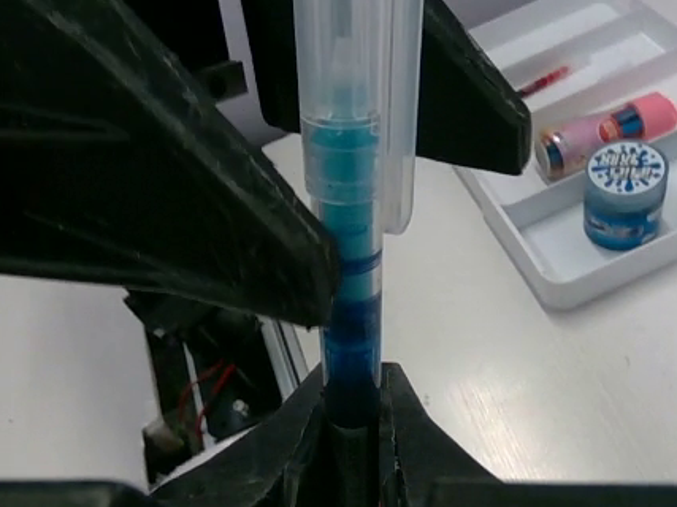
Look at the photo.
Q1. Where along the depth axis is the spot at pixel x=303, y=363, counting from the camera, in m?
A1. 0.553 meters.

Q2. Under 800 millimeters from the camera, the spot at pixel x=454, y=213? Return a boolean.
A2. True

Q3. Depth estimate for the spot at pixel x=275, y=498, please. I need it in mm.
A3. 72 millimeters.

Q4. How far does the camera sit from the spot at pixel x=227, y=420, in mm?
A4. 531 millimeters.

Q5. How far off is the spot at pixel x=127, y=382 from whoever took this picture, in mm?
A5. 595 millimeters.

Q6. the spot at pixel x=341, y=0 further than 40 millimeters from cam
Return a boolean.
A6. True

